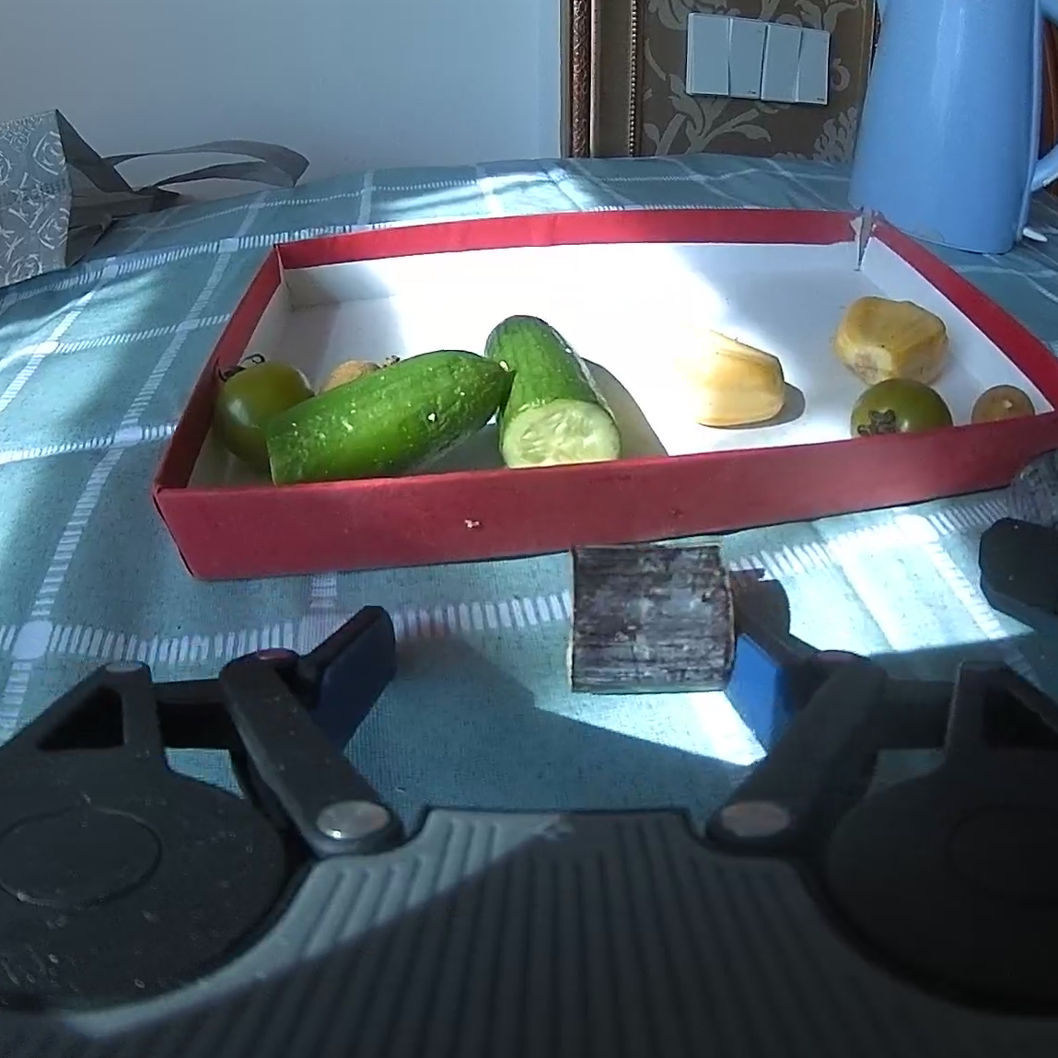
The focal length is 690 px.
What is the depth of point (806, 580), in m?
0.18
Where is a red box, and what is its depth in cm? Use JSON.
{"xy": [231, 529], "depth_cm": 16.5}
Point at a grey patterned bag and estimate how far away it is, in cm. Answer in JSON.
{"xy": [1, 230], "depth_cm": 35.2}
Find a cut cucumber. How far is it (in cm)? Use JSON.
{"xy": [389, 422], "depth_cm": 17.8}
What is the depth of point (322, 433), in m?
0.17
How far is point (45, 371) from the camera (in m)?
0.28
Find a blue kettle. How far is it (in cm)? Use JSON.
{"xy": [947, 159], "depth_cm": 41.2}
